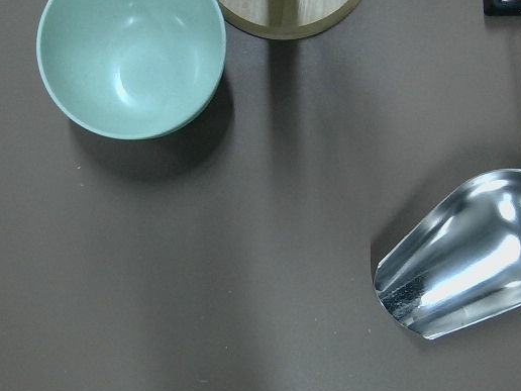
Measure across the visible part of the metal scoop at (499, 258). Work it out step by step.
Actual size ≈ 9.8 cm
Opposite edges: (468, 181), (518, 305)
Apparent size = sqrt((518 - 468)^2 + (305 - 181)^2) = 134 px
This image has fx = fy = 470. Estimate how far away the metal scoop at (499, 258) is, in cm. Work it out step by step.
Depth = focal length * actual size / apparent size = 470 * 9.8 / 134 = 34.4 cm
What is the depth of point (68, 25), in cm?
34.3
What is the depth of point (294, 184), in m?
0.375
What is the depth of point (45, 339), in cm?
37.8
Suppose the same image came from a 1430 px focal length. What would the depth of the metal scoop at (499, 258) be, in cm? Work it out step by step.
Depth = focal length * actual size / apparent size = 1430 * 9.8 / 134 = 104.6 cm
